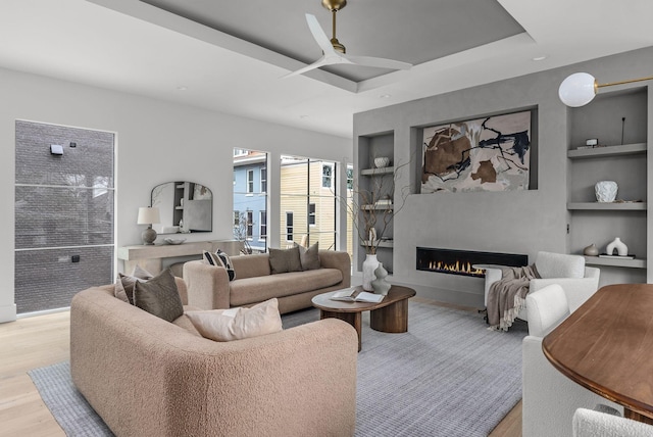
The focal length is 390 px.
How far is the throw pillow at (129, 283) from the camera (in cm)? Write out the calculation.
Edge pixels: (141, 267), (118, 298)
Actual size: about 24.6 cm
Apparent size = sqrt((141 - 118)^2 + (298 - 267)^2) = 39 px
Depth = focal length * actual size / apparent size = 390 * 24.6 / 39 = 246.0 cm
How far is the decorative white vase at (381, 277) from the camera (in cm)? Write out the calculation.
Edge pixels: (379, 263), (386, 295)
Actual size: about 31.7 cm
Apparent size = sqrt((386 - 379)^2 + (295 - 263)^2) = 33 px
Depth = focal length * actual size / apparent size = 390 * 31.7 / 33 = 374.6 cm
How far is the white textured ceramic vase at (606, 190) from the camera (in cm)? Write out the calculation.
Edge pixels: (594, 189), (618, 189)
Actual size: about 25.6 cm
Apparent size = 618 - 594 = 24 px
Depth = focal length * actual size / apparent size = 390 * 25.6 / 24 = 416.0 cm
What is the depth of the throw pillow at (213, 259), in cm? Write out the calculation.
Edge pixels: (202, 258), (222, 263)
Actual size: about 22.1 cm
Apparent size = sqrt((222 - 202)^2 + (263 - 258)^2) = 21 px
Depth = focal length * actual size / apparent size = 390 * 22.1 / 21 = 410.4 cm
